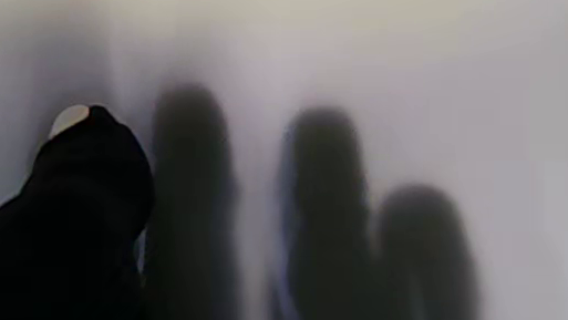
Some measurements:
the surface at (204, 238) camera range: 123 millimeters
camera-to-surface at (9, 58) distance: 134 millimeters
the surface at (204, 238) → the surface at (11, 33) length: 67 millimeters
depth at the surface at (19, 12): 135 millimeters
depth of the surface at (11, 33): 134 millimeters
